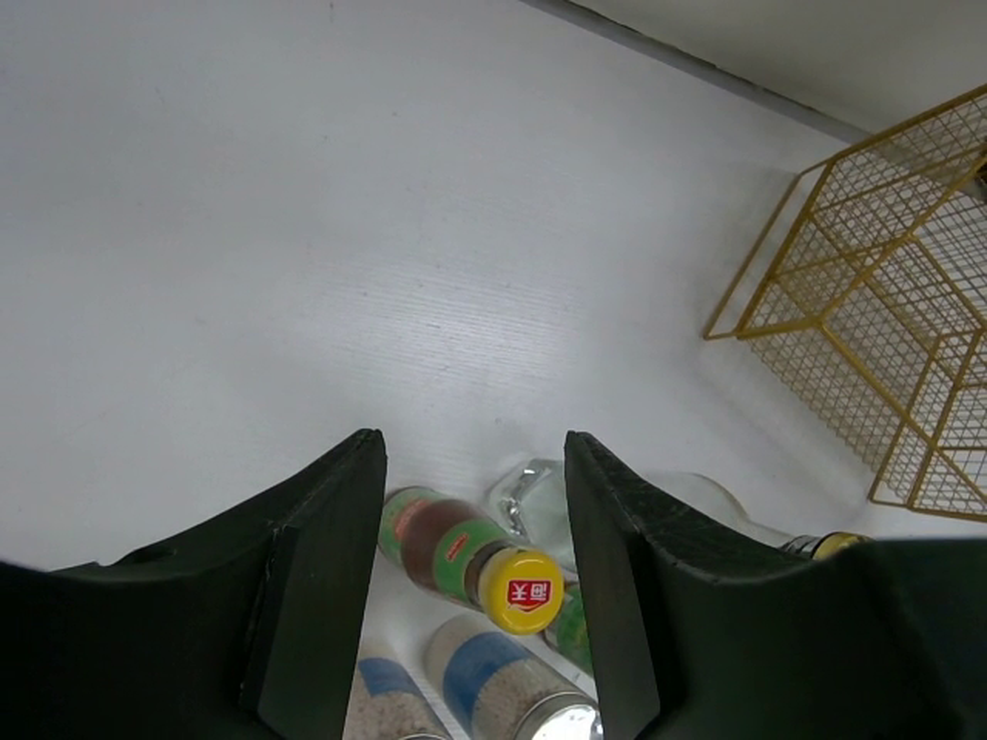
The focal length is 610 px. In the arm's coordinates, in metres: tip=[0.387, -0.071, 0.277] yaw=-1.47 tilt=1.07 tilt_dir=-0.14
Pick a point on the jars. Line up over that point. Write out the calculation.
Jars: at (491, 679)
Where the gripper would land: (333, 453)
Offset right in the image: about 0.074 m
Offset up in the image: about -0.123 m
Image right, in the arm's axes = (cos(yaw), sin(yaw)) = (cos(-1.47), sin(-1.47)) = (0.101, -0.995)
Image up, in the arm's axes = (-sin(yaw), cos(yaw)) = (0.995, 0.101)
Move = offset right * image right + offset up * image up = 0.074 * (0.101, -0.995) + (-0.123) * (0.995, 0.101) = (-0.115, -0.086) m
Goal = tip + move = (0.387, -0.071) + (-0.115, -0.086) = (0.272, -0.157) m
Distance to move = sqrt((-0.115)^2 + (-0.086)^2) = 0.144 m
Lined up to begin with (within 0.02 m)? 0.144 >= 0.02, so no
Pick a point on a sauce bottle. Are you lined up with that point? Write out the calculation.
Sauce bottle: at (480, 563)
Where the gripper would land: (333, 453)
Offset right in the image: about 0.039 m
Offset up in the image: about -0.046 m
Image right, in the arm's axes = (cos(yaw), sin(yaw)) = (cos(-1.47), sin(-1.47)) = (0.101, -0.995)
Image up, in the arm's axes = (-sin(yaw), cos(yaw)) = (0.995, 0.101)
Move = offset right * image right + offset up * image up = 0.039 * (0.101, -0.995) + (-0.046) * (0.995, 0.101) = (-0.042, -0.043) m
Goal = tip + move = (0.387, -0.071) + (-0.042, -0.043) = (0.345, -0.114) m
Distance to move = sqrt((-0.042)^2 + (-0.043)^2) = 0.060 m
Lined up (within 0.02 m)? 0.060 >= 0.02, so no
